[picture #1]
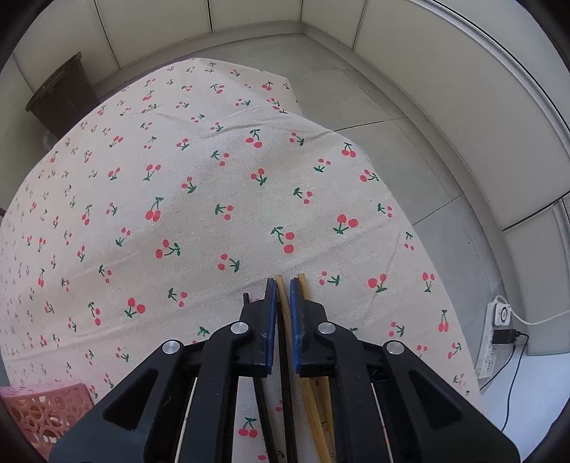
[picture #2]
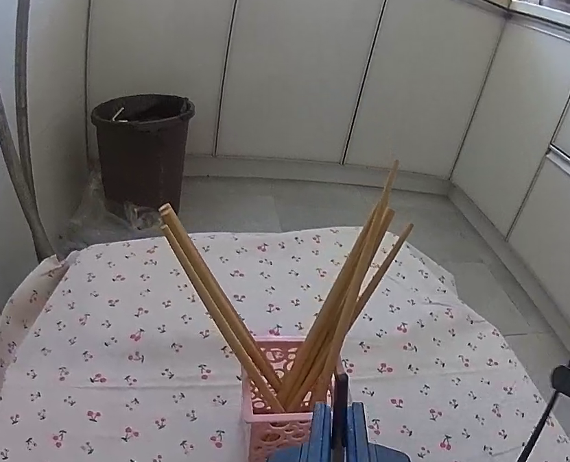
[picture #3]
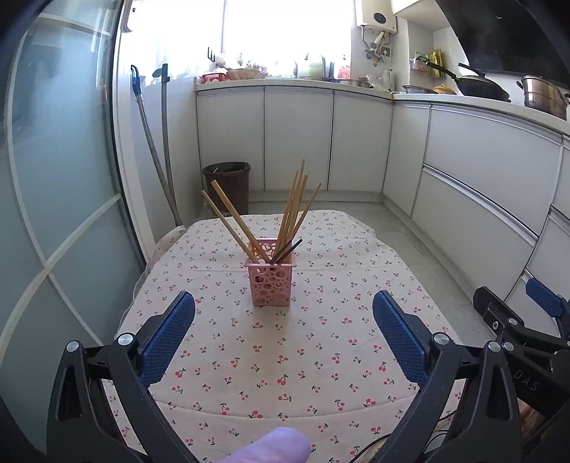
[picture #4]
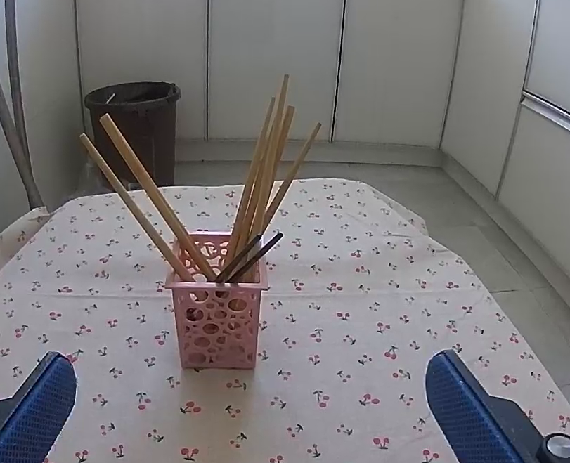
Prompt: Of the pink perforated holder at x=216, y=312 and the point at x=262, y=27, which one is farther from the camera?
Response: the point at x=262, y=27

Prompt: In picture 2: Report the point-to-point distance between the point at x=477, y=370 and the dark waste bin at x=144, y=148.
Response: roughly 81.9 centimeters

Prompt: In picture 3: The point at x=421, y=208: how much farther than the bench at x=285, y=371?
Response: roughly 72.0 centimeters

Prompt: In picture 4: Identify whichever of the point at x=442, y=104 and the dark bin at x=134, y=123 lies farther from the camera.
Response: the point at x=442, y=104

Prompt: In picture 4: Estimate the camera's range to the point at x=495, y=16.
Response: roughly 104.0 centimeters

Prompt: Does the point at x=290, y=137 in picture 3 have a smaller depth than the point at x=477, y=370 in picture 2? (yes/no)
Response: no

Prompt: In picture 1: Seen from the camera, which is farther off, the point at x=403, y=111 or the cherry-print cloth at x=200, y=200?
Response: the point at x=403, y=111

